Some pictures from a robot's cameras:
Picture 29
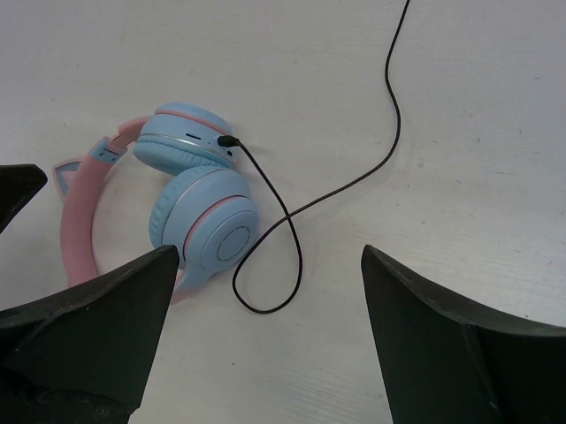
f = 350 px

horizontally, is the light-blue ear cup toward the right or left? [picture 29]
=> left
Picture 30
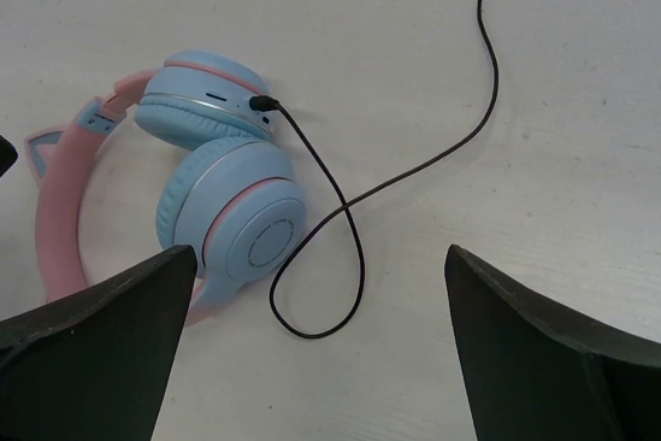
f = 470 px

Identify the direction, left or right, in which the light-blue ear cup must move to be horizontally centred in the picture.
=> right
